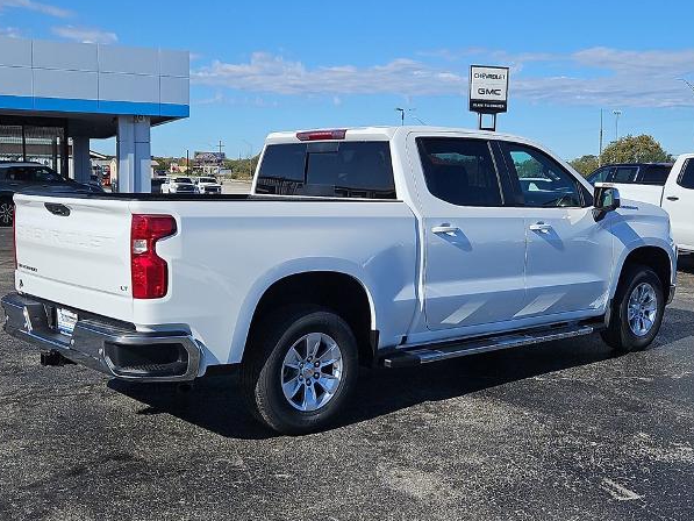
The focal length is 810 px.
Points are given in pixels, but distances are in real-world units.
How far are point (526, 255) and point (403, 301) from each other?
1.33 m

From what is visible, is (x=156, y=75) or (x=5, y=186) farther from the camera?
(x=156, y=75)

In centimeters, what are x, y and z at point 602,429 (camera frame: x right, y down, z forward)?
(170, 112, 538)

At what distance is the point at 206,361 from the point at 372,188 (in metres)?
1.99

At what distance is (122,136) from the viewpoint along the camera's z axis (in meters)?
26.9

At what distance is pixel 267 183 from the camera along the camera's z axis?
7.06 meters

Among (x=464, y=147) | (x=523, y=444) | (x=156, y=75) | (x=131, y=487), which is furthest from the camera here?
(x=156, y=75)

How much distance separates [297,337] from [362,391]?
4.45 feet

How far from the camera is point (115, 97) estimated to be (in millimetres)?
25539

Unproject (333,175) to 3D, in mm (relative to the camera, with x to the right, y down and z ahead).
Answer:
(-109, -667, 6324)

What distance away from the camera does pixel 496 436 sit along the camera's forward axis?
518 cm

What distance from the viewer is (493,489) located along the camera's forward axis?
4336 millimetres

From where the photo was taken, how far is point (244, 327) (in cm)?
473

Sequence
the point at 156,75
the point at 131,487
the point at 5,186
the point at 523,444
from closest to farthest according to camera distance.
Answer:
the point at 131,487, the point at 523,444, the point at 5,186, the point at 156,75

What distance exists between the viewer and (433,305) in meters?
5.65

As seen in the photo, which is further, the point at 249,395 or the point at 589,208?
the point at 589,208

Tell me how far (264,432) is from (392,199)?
5.98 feet

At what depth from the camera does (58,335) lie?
5.04 m

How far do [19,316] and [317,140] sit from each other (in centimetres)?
263

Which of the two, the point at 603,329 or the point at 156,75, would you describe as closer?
the point at 603,329

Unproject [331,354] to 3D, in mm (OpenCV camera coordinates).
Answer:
(-98, 610, 5268)

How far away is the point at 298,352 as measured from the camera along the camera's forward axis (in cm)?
513

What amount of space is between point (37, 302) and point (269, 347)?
5.16 ft
